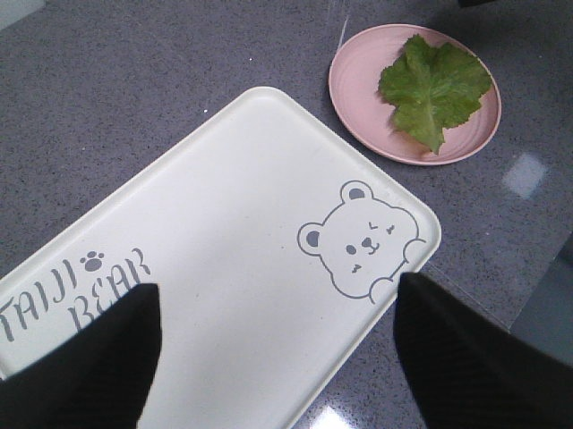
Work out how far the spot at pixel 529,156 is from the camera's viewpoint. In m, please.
0.512 m.
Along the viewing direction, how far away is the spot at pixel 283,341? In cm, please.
39.8 cm.
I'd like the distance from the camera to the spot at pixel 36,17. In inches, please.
21.7 in.
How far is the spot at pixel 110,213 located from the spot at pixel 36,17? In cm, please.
29.7 cm.
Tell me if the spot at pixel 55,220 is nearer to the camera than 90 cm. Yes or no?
Yes.
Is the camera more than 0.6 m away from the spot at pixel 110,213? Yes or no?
No.
